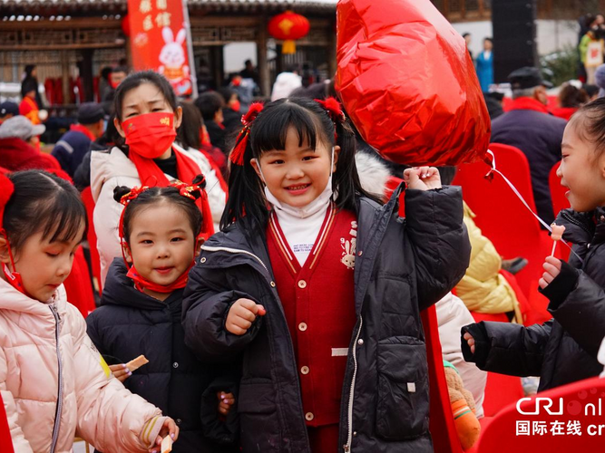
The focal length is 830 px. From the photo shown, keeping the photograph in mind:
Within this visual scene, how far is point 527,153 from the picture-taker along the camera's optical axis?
551 cm

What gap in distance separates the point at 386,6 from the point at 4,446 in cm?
134

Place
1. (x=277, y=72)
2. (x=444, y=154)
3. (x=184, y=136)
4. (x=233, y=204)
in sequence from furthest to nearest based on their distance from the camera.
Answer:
(x=277, y=72) → (x=184, y=136) → (x=233, y=204) → (x=444, y=154)

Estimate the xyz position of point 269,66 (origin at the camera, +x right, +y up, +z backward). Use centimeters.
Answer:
(-83, 407, -2105)

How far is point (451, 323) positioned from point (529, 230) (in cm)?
211

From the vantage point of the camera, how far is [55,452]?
81.3 inches

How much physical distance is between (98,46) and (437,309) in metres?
15.0

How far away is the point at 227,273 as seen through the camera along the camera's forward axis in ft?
7.14

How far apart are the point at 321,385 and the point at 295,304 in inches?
8.6

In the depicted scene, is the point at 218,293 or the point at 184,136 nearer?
the point at 218,293

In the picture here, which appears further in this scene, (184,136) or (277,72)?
(277,72)

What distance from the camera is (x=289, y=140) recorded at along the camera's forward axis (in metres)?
2.20

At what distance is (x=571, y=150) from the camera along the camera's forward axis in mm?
2058

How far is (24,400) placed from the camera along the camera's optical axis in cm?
202

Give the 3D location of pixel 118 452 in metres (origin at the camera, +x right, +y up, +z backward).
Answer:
(-0.49, -0.60, -2.20)

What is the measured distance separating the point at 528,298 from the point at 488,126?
8.40 feet

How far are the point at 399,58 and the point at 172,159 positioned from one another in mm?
1904

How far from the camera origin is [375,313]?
2.07m

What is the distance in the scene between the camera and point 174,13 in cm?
799

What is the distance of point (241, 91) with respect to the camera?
54.3ft

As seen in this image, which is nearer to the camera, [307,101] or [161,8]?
[307,101]

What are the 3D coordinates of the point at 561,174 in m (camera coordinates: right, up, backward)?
(0.66, 0.13, -2.09)

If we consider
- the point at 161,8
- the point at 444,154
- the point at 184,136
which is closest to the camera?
the point at 444,154
